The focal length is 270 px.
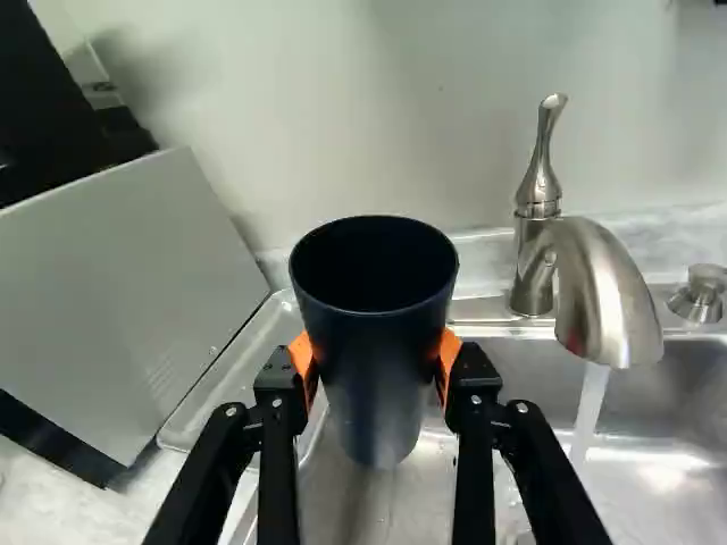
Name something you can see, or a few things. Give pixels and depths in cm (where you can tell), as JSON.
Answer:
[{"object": "dark cup", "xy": [381, 342]}, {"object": "microwave", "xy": [126, 295], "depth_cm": 33.2}, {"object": "tray", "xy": [217, 402]}, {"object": "tap", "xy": [602, 295], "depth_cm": 15.2}, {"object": "sink", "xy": [653, 455], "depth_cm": 38.3}]

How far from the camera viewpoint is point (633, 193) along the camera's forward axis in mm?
378

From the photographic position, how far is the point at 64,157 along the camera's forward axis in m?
0.299

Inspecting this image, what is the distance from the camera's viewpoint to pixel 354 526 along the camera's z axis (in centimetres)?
38.1

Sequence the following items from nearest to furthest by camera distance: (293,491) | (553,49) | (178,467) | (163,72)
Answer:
(293,491) < (553,49) < (178,467) < (163,72)

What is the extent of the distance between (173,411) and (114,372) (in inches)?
3.99

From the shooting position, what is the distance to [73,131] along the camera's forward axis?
1.017ft

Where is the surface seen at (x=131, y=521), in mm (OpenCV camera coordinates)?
(-276, 272, 296)

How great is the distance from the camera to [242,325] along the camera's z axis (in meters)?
0.514

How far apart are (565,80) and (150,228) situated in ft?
1.841

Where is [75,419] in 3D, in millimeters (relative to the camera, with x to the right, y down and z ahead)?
(-316, 145, 277)

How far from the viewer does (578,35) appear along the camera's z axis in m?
0.296

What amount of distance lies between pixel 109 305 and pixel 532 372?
56.0 centimetres

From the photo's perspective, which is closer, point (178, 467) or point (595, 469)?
point (178, 467)

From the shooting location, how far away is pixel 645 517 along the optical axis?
0.341m

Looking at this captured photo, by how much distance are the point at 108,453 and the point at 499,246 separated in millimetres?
585

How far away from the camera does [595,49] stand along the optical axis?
299 mm

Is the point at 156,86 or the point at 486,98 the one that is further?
the point at 156,86
